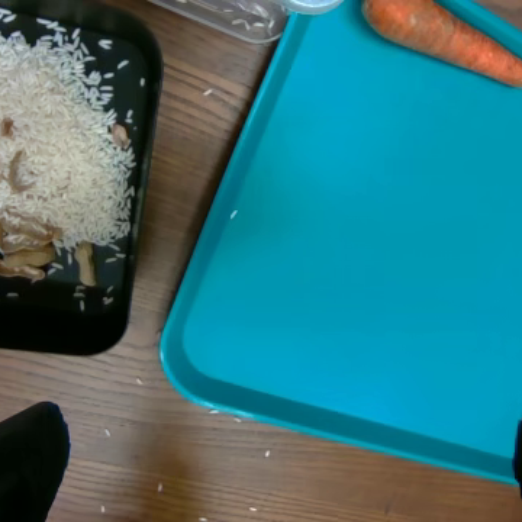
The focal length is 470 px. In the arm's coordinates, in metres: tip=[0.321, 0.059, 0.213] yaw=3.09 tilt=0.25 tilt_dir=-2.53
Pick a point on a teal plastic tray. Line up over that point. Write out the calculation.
Teal plastic tray: pixel (476, 244)
Going straight down, the gripper lands at: (223, 216)
Offset right in the picture: about 0.180 m
Offset up in the picture: about -0.027 m
Picture right, in the arm's axes = (cos(yaw), sin(yaw)) = (cos(3.09), sin(3.09)) = (-0.999, 0.052)
Picture up, in the arm's axes = (-sin(yaw), cos(yaw)) = (-0.052, -0.999)
Move = offset right * picture right + offset up * picture up = 0.180 * (-0.999, 0.052) + (-0.027) * (-0.052, -0.999) = (-0.178, 0.036) m
New position = tip + move = (0.321, 0.059) + (-0.178, 0.036) = (0.143, 0.095) m
Length of the move = sqrt((-0.178)^2 + 0.036^2) = 0.182 m
Lined up before moving (within 0.02 m)? 0.182 >= 0.02, so no
